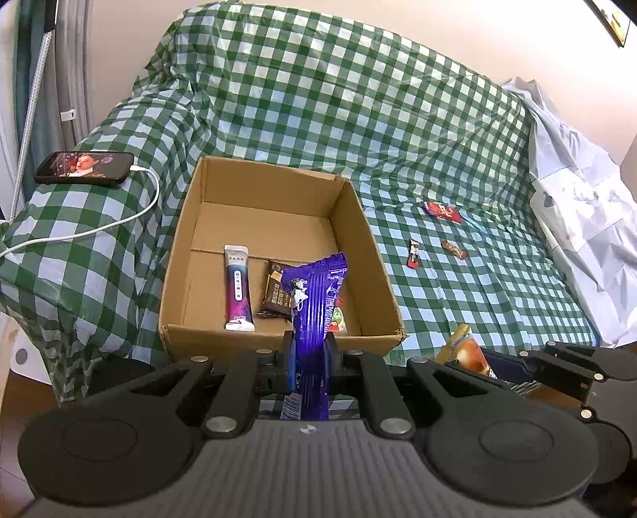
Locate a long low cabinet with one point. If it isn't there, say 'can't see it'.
can't see it
